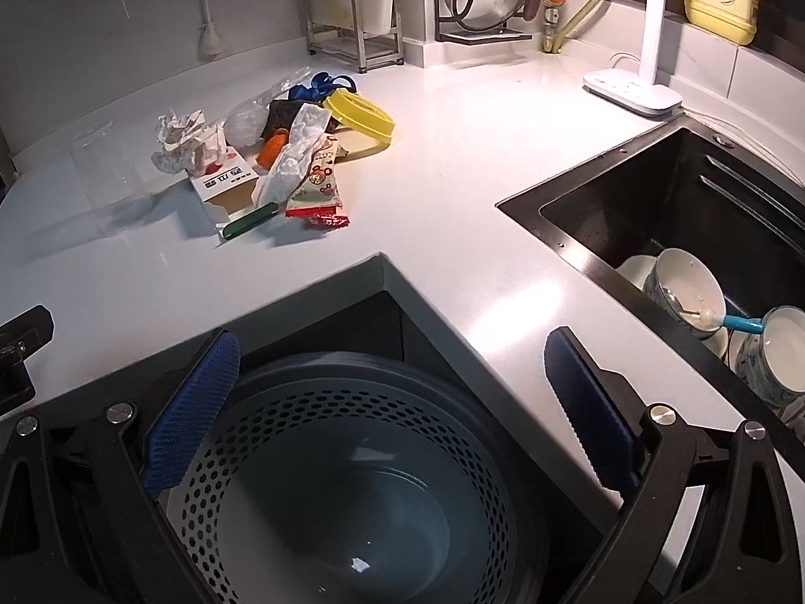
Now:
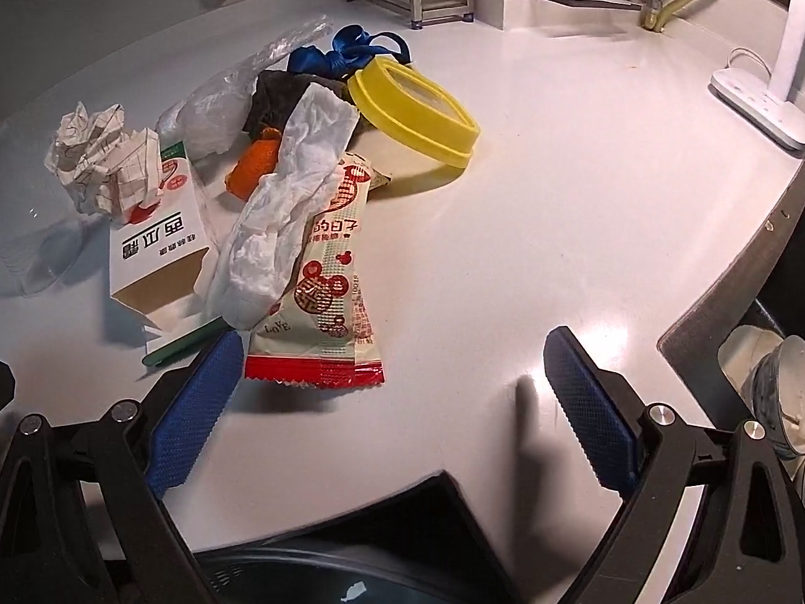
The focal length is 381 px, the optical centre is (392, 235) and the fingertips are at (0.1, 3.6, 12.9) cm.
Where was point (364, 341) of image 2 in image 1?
[339, 207]
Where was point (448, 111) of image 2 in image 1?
[379, 114]
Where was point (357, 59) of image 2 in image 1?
[326, 91]
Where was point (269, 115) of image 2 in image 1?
[278, 124]
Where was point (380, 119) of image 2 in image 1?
[341, 117]
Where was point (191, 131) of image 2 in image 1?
[234, 130]
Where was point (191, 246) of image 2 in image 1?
[249, 177]
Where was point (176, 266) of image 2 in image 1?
[241, 186]
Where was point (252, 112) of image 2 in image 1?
[268, 123]
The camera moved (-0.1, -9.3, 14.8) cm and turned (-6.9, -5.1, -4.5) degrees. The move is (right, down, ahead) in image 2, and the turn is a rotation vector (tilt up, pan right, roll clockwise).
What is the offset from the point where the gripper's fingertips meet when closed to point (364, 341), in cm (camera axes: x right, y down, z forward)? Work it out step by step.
In image 1: (339, 207)
Lens distortion: small
Corrected for the turn = (339, 207) rotated by (6.9, 5.1, 4.5) degrees = (377, 158)
Disparity in y = 158 - 341 = -183 px
Pixels from centre = 158 - 235 = -77 px
Depth = (focal length * move down - pixels from centre * move ahead) / disparity = (381 * (-9.3) - (-77) * 14.8) / (-183) = (-3543.3 - (-1139.6)) / (-183) = -2403.7 / (-183) = 13.1 cm
Right of the camera = (x - centre x) * depth / focal length = (364 - 392) * 13.1 / 381 = -1.0 cm
Down from the camera = (y - centre y) * depth / focal length = (341 - 235) * 13.1 / 381 = 3.6 cm
Offset = (right, down, depth) - fingertips = (-1.0, 3.6, 13.1) - (0.1, 3.6, 12.9) = (-1.1, 0.0, 0.2) cm
If I closed now, would that point be between the fingertips? yes
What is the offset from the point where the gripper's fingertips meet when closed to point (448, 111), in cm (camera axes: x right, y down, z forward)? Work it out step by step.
In image 1: (379, 114)
Lens distortion: small
Corrected for the turn = (379, 114) rotated by (6.9, 5.1, 4.5) degrees = (425, 62)
Disparity in y = 62 - 111 = -49 px
Pixels from centre = 62 - 235 = -173 px
Depth = (focal length * move down - pixels from centre * move ahead) / disparity = (381 * (-9.3) - (-173) * 14.8) / (-49) = (-3543.3 - (-2560.4)) / (-49) = -982.9 / (-49) = 20.1 cm
Right of the camera: about 3.1 cm
Down from the camera: about -6.8 cm
Offset = (right, down, depth) - fingertips = (3.1, -6.8, 20.1) - (0.1, 3.6, 12.9) = (3.0, -10.4, 7.2) cm
If I closed now, would that point be between the fingertips? no
